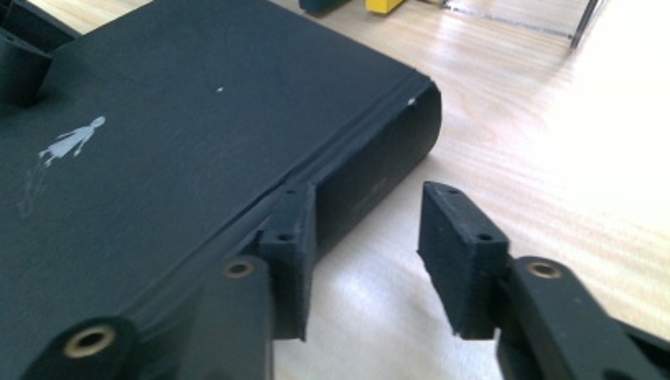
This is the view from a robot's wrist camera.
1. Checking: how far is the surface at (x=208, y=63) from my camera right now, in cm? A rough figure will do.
14 centimetres
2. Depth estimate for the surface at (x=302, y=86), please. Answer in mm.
122 millimetres
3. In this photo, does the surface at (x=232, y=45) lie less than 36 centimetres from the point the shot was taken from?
yes
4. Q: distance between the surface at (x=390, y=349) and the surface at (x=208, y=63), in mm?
123 millimetres
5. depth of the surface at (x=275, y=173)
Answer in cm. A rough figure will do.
10 centimetres
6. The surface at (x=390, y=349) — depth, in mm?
115 millimetres
